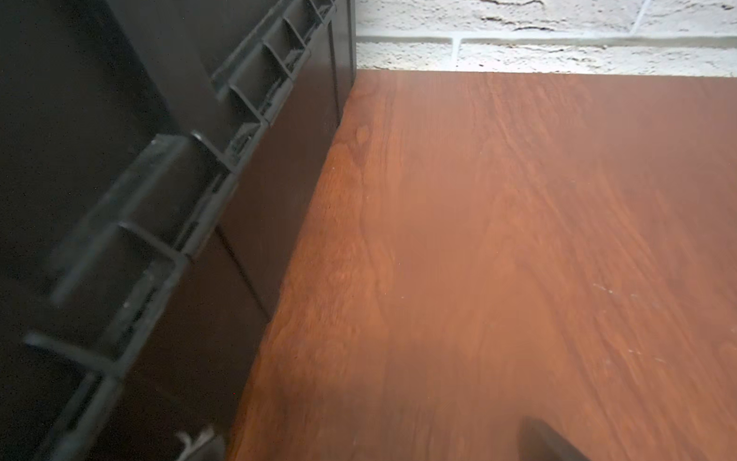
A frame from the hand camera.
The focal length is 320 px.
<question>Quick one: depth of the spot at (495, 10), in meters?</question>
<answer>Somewhere near 0.367 m.</answer>
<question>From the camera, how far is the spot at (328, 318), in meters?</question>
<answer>Estimated at 0.182 m.</answer>
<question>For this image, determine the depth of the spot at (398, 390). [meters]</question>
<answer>Its depth is about 0.155 m.</answer>
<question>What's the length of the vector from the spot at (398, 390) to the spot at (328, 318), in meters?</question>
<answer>~0.055 m</answer>
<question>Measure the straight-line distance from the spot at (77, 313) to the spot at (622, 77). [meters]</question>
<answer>I get 0.465 m.</answer>
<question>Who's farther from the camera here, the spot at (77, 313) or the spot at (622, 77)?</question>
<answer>I'd go with the spot at (622, 77).</answer>
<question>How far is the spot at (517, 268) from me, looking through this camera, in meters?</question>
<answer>Its depth is about 0.199 m.</answer>
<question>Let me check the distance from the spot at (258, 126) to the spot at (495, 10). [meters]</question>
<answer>Approximately 0.364 m.</answer>
